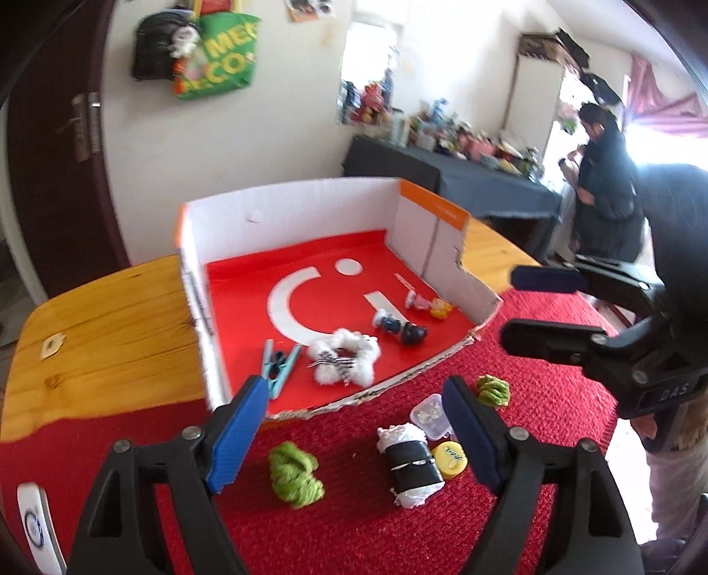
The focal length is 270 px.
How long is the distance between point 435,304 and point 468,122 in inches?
69.40

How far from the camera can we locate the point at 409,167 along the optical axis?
918 millimetres

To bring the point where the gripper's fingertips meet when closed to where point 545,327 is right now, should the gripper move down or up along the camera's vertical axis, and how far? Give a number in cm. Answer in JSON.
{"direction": "up", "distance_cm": 2.6}

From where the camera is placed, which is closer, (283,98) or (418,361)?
(418,361)

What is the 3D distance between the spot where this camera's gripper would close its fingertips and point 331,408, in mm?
48

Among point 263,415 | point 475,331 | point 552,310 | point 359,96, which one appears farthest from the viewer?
point 359,96

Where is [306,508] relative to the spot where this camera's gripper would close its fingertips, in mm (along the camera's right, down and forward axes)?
(-33, 104, 17)

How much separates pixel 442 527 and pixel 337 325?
21.1 centimetres

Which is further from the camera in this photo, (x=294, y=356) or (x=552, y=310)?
(x=552, y=310)

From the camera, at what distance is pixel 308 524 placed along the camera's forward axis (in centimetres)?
13.9

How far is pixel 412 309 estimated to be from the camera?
302 mm

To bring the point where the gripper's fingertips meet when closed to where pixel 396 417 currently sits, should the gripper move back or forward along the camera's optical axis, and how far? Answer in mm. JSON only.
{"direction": "forward", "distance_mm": 79}

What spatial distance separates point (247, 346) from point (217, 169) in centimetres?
117.5

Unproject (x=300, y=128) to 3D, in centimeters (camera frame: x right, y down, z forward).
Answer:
(-26.0, -86.0, 108.0)

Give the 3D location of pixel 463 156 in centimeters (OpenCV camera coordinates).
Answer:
(55.6, -77.2, 115.4)

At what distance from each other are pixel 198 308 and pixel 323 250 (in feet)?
0.629

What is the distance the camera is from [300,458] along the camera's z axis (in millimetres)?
154

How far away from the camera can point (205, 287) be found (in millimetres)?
285

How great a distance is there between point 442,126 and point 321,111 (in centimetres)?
64.9

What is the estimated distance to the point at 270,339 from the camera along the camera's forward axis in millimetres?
236

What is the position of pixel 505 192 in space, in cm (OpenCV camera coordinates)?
(66.8, -51.2, 99.7)

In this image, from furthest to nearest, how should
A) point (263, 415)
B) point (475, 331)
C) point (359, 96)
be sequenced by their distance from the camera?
1. point (359, 96)
2. point (475, 331)
3. point (263, 415)

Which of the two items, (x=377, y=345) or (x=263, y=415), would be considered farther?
(x=377, y=345)

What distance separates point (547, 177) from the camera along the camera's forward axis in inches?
53.49

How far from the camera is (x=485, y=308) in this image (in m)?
0.270

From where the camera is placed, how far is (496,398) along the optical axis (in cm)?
19.9

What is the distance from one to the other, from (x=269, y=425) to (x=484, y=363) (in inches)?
8.56
